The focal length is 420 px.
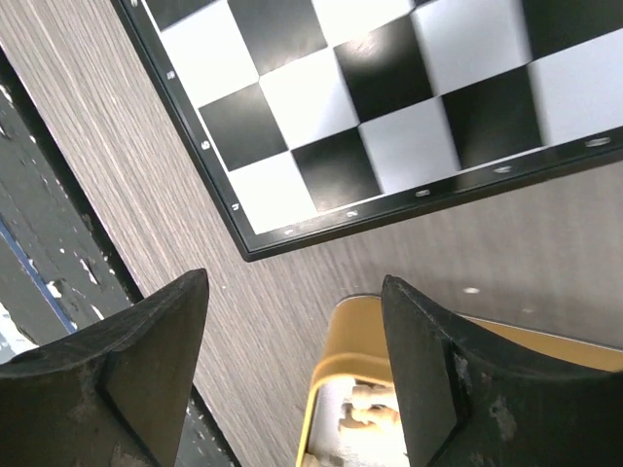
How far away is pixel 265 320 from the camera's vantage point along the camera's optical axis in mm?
250

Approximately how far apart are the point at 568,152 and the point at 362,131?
0.256 ft

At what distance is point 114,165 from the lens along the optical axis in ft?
0.732

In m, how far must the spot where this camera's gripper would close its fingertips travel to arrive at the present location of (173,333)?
0.049

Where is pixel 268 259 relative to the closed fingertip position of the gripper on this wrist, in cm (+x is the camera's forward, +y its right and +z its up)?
(8.1, -1.7, 0.3)

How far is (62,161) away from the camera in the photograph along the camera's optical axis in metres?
0.230

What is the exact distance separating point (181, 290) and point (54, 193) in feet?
0.547

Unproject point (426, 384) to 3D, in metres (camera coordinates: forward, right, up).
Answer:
(0.098, 0.027, -0.035)

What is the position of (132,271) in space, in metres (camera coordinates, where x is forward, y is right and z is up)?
(0.254, -0.109, -0.024)

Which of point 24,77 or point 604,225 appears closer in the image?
point 604,225

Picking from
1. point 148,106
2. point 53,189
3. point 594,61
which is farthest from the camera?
point 53,189

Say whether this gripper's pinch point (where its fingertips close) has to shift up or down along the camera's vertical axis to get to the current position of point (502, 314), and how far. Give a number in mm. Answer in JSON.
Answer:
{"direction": "down", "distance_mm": 24}

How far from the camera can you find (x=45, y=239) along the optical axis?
10.13 inches

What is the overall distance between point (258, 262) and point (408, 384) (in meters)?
0.134

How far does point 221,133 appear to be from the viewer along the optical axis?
184mm

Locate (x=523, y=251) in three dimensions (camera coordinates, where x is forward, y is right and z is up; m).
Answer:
(0.198, 0.099, -0.008)

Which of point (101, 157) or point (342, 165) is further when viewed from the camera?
point (101, 157)

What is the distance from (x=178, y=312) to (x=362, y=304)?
12.4cm

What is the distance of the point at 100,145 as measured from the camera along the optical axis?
0.219 metres

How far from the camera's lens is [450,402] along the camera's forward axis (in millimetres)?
83

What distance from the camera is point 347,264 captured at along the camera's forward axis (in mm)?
221

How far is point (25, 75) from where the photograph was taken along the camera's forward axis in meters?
0.210

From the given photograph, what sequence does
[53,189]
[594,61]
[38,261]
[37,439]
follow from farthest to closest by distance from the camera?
[38,261] → [53,189] → [594,61] → [37,439]

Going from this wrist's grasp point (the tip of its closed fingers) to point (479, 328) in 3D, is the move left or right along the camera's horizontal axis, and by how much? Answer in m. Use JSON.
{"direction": "right", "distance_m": 0.045}

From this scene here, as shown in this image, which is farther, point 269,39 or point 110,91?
point 110,91

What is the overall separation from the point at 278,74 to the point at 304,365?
0.172 metres

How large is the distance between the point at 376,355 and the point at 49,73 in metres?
0.211
